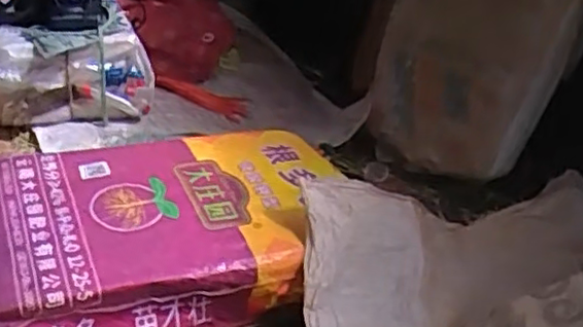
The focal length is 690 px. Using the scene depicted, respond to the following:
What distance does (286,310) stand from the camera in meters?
1.102

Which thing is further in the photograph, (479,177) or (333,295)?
(479,177)

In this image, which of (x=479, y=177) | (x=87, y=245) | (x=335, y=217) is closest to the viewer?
(x=87, y=245)

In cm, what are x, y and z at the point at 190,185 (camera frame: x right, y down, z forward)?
(-16.9, 3.7, 113.7)

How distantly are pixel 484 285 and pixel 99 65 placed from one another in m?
0.928

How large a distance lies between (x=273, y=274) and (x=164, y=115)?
0.733 metres

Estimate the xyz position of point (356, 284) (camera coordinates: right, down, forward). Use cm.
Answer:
(10.1, 19.0, 109.5)

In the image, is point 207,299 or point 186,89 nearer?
point 207,299

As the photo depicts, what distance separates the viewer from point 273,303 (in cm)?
107.2

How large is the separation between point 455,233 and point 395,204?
0.313m

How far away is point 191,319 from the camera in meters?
1.029

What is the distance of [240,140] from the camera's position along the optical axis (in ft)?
4.252

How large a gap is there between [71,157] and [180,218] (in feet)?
0.817

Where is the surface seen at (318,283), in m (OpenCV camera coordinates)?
(0.040, 0.182, 1.055)

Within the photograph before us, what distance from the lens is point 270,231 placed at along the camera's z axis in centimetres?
107.5

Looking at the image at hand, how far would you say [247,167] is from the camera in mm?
1200

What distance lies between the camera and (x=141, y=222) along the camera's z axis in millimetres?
1043

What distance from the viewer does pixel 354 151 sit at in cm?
177.9

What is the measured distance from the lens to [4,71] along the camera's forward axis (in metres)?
1.396

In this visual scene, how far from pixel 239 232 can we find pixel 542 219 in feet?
2.719

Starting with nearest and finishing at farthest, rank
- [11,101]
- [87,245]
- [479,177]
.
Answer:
1. [87,245]
2. [11,101]
3. [479,177]

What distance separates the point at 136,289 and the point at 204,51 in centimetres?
110.4

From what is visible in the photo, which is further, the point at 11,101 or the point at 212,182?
the point at 11,101
